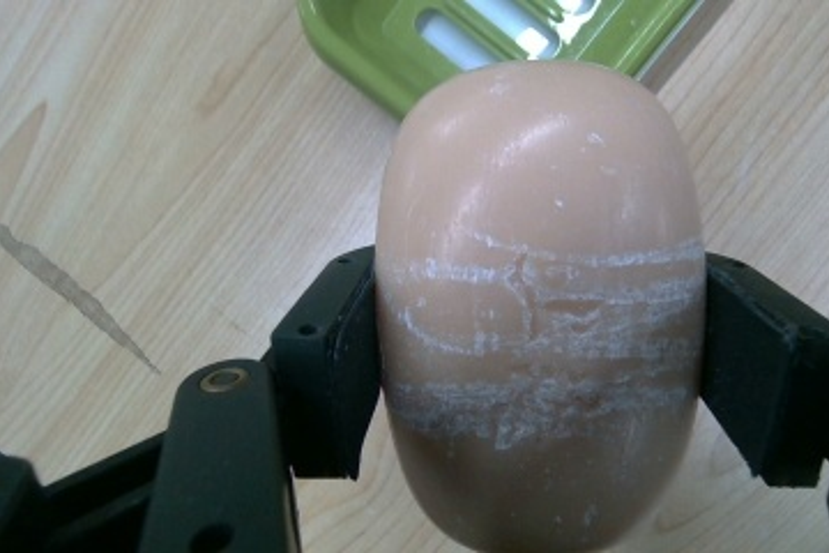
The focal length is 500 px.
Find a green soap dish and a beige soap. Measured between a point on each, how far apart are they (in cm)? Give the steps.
Green soap dish: at (397, 44), depth ≈ 15.6 cm
Beige soap: at (540, 247), depth ≈ 6.6 cm
Gap across the image ≈ 7.7 cm
Depth gap = 15.6 - 6.6 = 9.0 cm
Total distance = √(gap across the image² + depth gap²) = √(7.7² + 9.0²) = 11.8 cm
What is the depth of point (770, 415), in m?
0.07
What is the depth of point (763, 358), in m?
0.07
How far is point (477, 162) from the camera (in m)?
0.07
